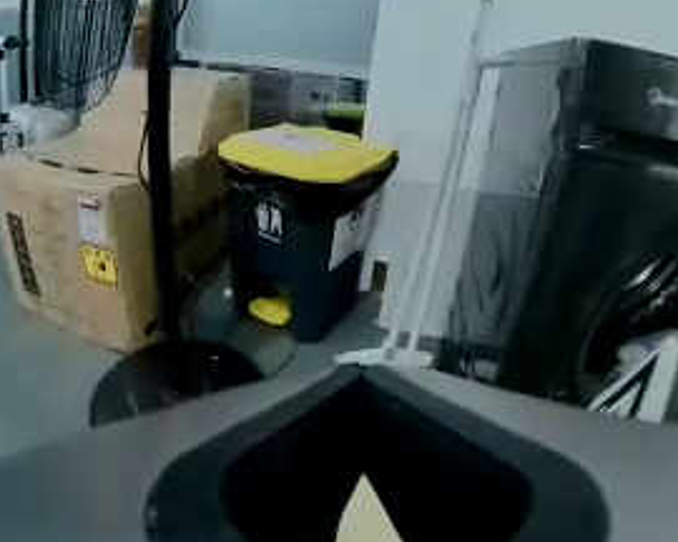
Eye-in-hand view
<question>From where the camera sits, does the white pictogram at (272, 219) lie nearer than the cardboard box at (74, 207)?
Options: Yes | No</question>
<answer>No</answer>
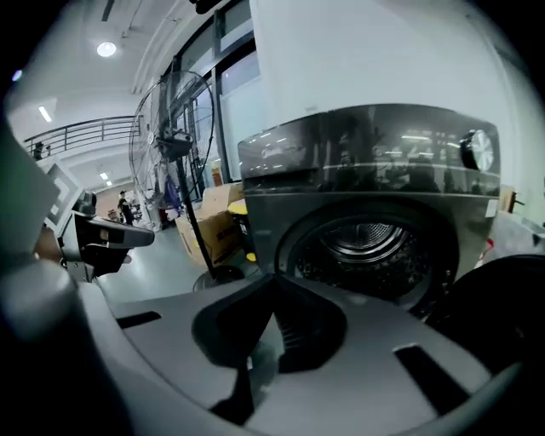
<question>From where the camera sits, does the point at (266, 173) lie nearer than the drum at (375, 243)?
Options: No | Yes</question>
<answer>Yes</answer>
